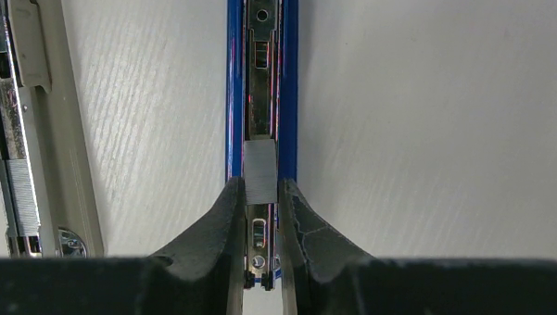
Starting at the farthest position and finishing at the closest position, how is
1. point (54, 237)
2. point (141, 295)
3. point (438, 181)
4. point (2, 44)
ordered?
point (438, 181) → point (54, 237) → point (2, 44) → point (141, 295)

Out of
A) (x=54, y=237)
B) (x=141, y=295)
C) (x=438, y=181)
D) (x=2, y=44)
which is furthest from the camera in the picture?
(x=438, y=181)

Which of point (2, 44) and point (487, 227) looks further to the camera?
point (487, 227)

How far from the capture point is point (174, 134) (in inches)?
7.81

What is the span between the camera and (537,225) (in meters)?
0.214

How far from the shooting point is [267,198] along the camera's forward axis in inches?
6.20

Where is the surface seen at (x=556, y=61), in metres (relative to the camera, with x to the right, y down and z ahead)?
(0.134, -0.046, 0.193)

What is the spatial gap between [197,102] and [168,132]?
2.1 cm

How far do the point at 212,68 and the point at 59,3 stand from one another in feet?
0.254

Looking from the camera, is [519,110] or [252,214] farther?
[519,110]

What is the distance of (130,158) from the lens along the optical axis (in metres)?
0.201

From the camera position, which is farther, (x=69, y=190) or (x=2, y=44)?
(x=69, y=190)

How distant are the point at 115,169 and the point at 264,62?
0.098m

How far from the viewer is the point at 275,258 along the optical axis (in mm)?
179

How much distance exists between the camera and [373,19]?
7.35 inches

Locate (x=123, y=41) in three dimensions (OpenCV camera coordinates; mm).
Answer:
(-74, -56, 187)

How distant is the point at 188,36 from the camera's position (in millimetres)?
187

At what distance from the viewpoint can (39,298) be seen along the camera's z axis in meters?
0.032

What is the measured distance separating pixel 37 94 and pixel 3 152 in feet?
0.097

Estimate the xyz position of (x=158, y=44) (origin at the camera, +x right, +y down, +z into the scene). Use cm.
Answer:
(-5.7, -5.4, 18.8)

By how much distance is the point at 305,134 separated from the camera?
0.200m

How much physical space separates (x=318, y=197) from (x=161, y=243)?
86 millimetres

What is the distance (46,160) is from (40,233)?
0.033 metres
